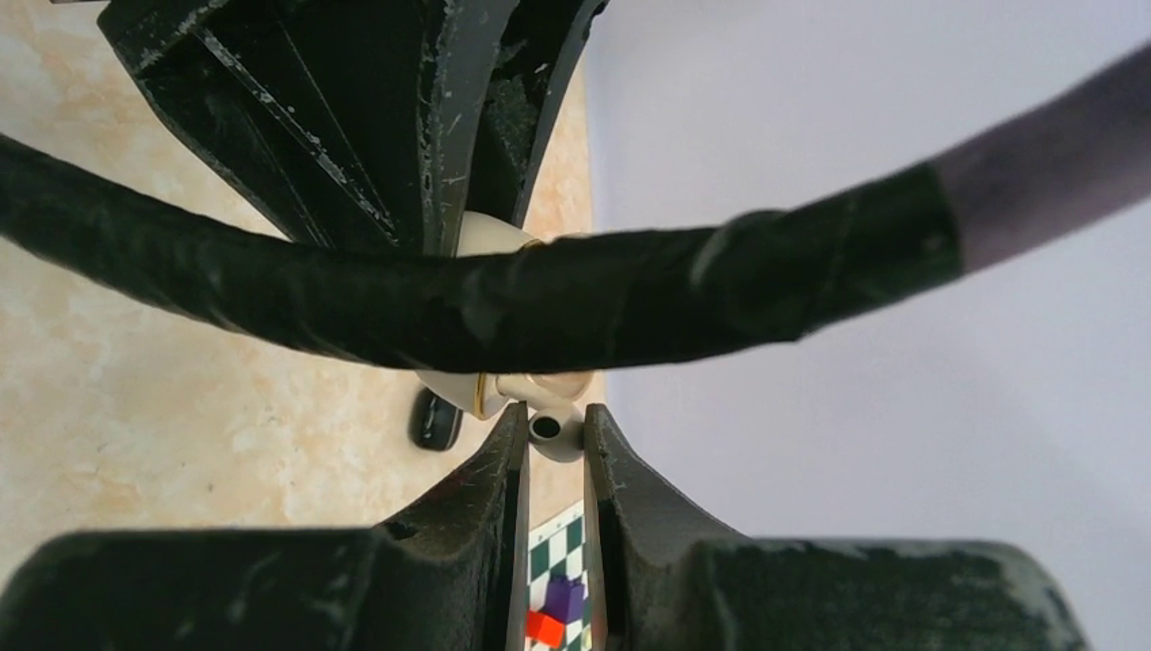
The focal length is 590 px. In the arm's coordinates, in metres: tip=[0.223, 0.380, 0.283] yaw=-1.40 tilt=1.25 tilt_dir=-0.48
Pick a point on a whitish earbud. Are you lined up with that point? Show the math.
Whitish earbud: at (557, 421)
Spot straight below the gripper: (71, 365)
Error right in the picture ≈ -0.009 m, after correcting for the viewing angle (in raw pixels, the point is right of the landing spot)
Error up in the picture ≈ 0.000 m
Picture right, in the arm's axes = (cos(yaw), sin(yaw)) = (cos(-1.40), sin(-1.40)) = (0.170, -0.985)
Picture up, in the arm's axes = (-sin(yaw), cos(yaw)) = (0.985, 0.170)
Move = error right * picture right + error up * picture up = -0.009 * (0.170, -0.985) + 0.000 * (0.985, 0.170) = (-0.002, 0.009) m
New position = tip + move = (0.223, 0.380) + (-0.002, 0.009) = (0.221, 0.389) m
Distance to move = sqrt((-0.002)^2 + 0.009^2) = 0.009 m
Lined up (within 0.02 m)? 0.009 < 0.02, so yes
